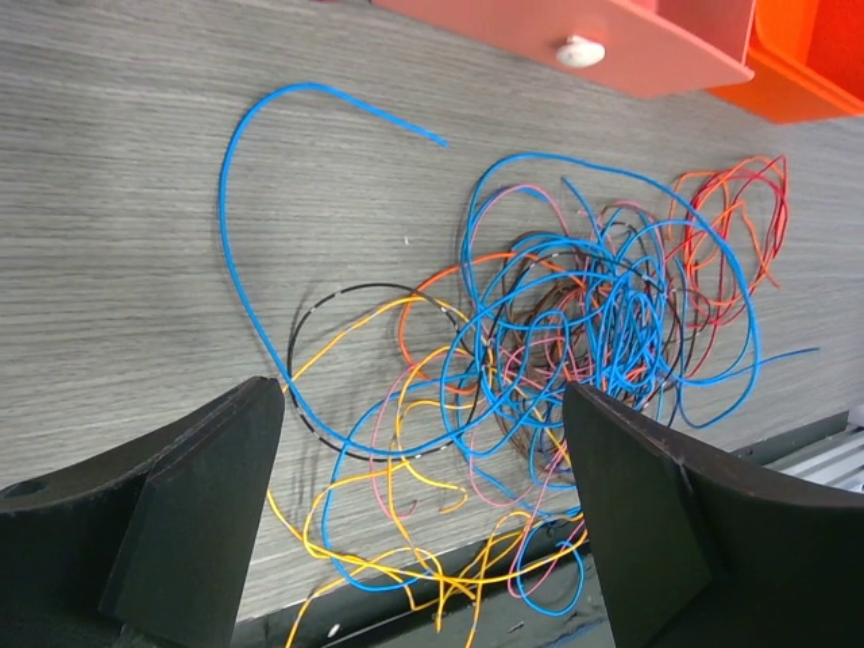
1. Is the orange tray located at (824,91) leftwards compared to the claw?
No.
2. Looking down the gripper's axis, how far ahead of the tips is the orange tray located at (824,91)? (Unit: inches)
Roughly 9.3 inches.
